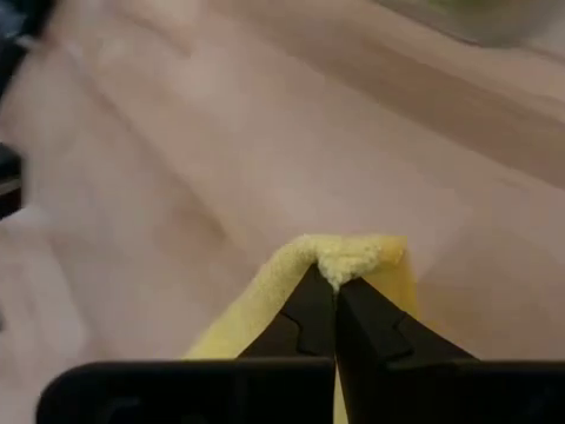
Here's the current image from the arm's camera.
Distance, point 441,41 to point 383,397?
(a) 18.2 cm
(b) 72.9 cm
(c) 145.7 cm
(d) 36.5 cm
a
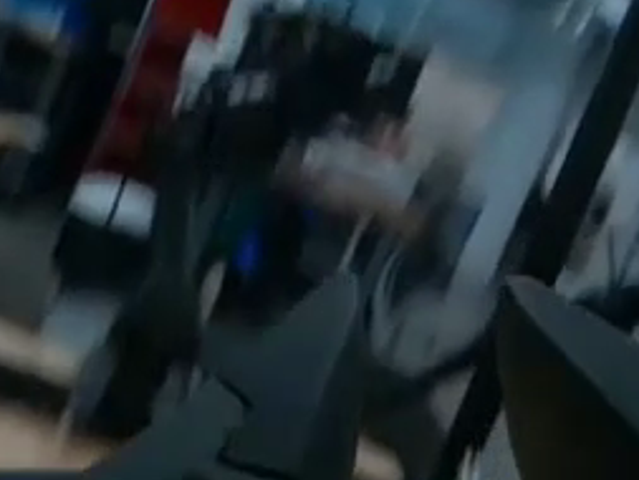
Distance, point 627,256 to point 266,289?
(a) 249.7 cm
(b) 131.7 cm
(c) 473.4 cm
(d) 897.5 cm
a
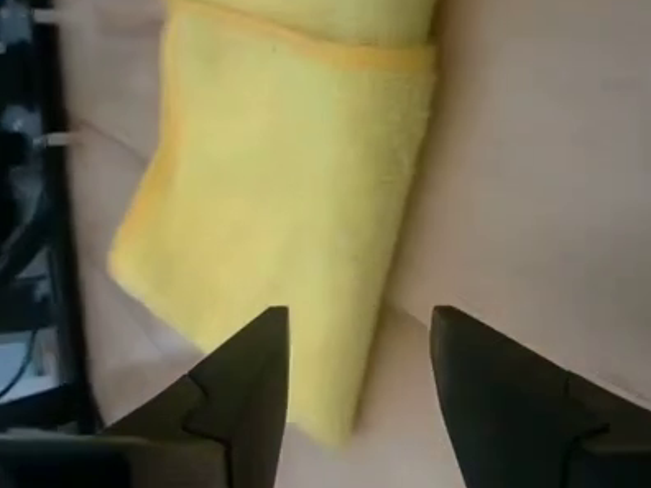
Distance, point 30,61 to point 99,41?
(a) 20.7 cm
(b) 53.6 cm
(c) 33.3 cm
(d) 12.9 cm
d
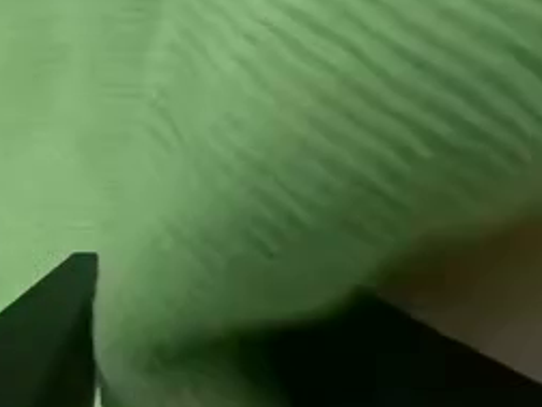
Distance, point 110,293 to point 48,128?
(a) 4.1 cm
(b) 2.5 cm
a
